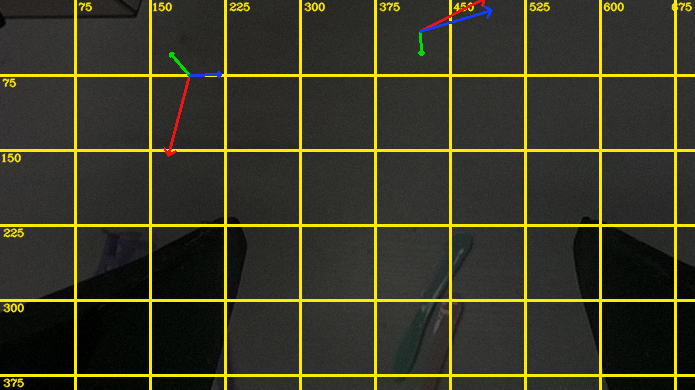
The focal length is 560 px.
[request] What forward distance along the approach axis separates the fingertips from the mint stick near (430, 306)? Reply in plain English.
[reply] In the gripper's forward direction, the gap from the tips to the mint stick near (430, 306) measures 82 mm.
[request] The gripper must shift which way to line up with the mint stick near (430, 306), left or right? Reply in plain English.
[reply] The lateral correction needed for the mint stick near (430, 306) is to the right.
